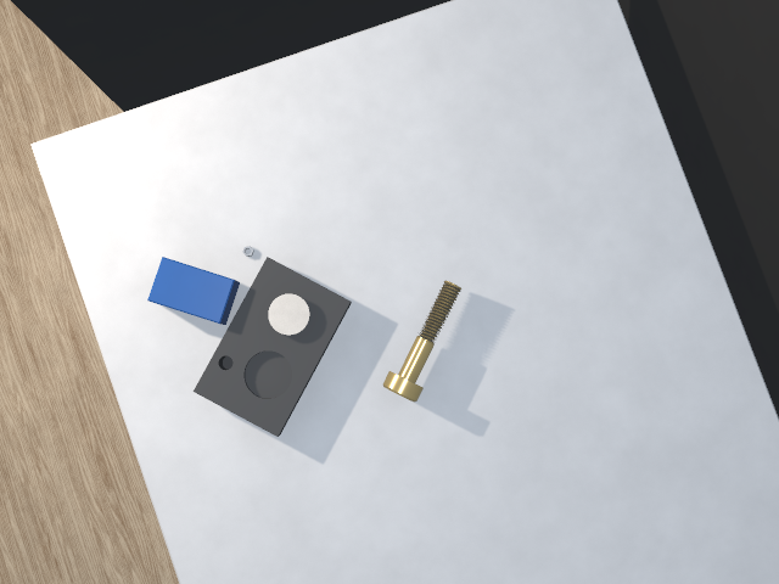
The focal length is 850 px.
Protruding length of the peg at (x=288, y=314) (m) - 0.009 m
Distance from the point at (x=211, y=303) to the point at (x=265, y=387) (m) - 0.099 m
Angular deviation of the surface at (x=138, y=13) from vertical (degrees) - 0 degrees
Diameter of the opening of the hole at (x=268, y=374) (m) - 0.047 m
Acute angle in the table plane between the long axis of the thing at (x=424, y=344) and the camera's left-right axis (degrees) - 64 degrees
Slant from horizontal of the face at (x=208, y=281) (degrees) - 0 degrees
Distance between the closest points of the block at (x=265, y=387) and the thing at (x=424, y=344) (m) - 0.066 m
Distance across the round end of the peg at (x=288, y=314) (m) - 0.041 m
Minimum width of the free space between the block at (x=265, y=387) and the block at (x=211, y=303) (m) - 0.007 m
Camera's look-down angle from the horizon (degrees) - 86 degrees
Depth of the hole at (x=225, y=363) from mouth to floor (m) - 0.023 m
